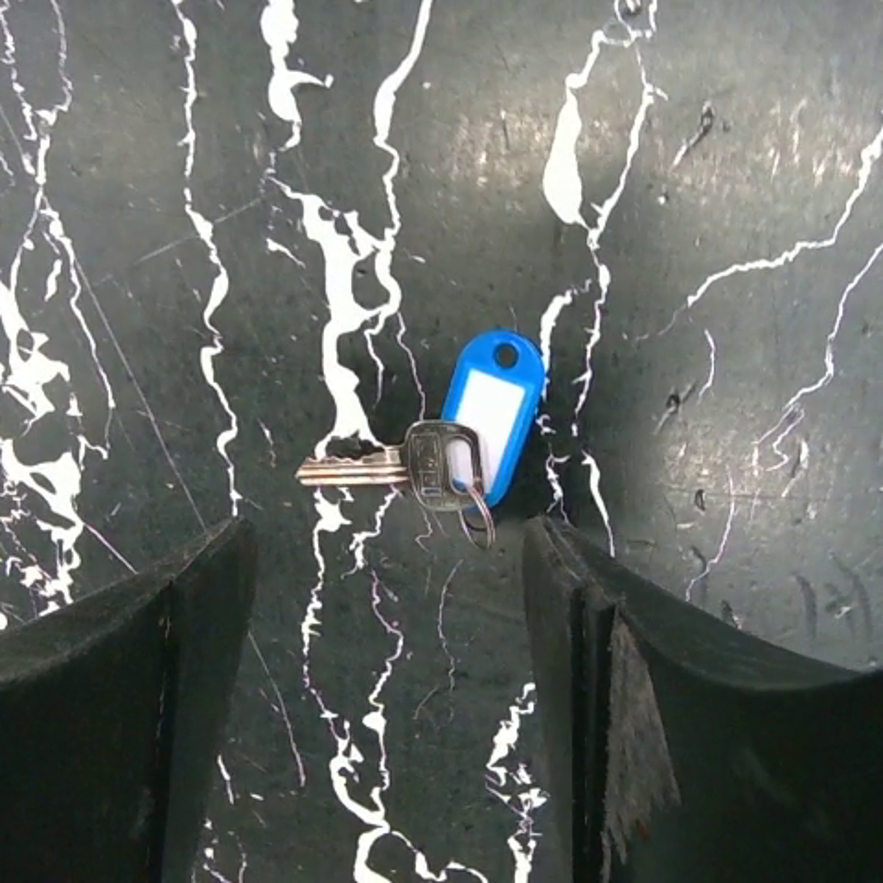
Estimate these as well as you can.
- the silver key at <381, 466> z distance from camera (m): 0.194
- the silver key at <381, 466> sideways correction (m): left by 0.004
